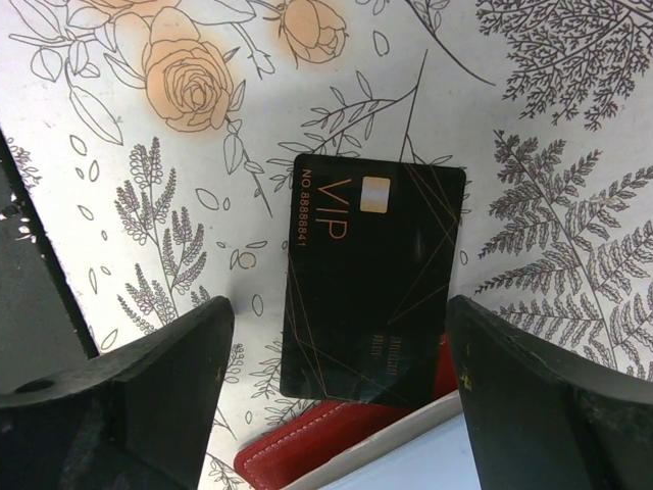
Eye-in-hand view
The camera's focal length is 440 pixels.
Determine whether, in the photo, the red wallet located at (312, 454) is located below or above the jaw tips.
In the photo, the red wallet located at (312, 454) is below the jaw tips.
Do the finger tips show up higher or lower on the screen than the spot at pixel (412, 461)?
The finger tips are higher in the picture.
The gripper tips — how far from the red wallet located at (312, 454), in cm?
6.4cm away.
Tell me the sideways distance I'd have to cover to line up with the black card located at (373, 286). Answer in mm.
Looks like 12mm to the right.
